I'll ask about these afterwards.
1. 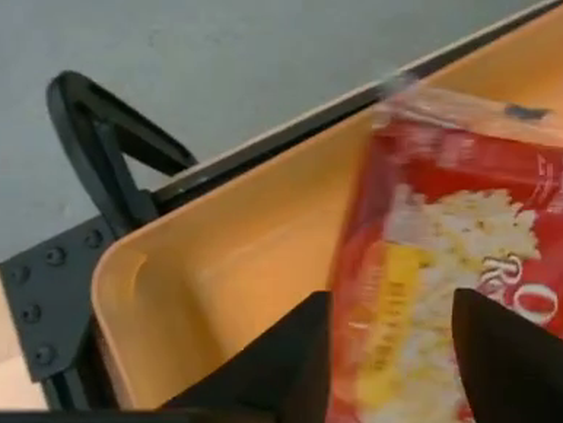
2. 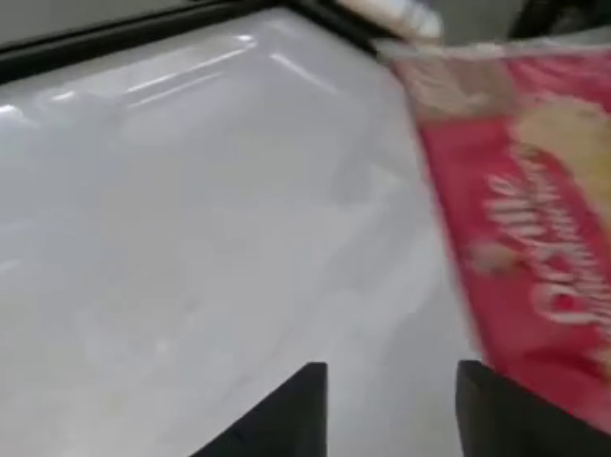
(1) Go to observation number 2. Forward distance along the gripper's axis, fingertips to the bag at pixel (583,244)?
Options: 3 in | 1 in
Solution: 3 in
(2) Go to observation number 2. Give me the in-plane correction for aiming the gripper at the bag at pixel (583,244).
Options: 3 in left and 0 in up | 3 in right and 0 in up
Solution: 3 in right and 0 in up
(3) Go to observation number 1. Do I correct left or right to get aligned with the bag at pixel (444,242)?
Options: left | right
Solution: right
